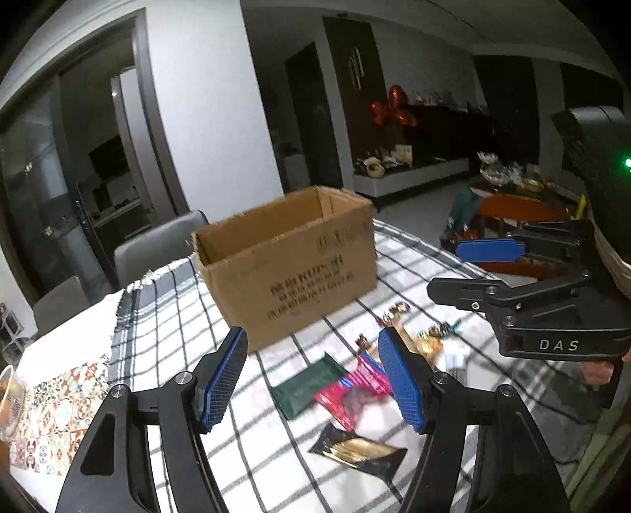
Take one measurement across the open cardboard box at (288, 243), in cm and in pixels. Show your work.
Real size: about 20.5 cm
Edges: (270, 202), (321, 318)
Apparent size = sqrt((321 - 270)^2 + (318 - 202)^2) = 127 px
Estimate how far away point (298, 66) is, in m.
2.38
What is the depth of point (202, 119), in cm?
107.4
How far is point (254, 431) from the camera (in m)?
0.22
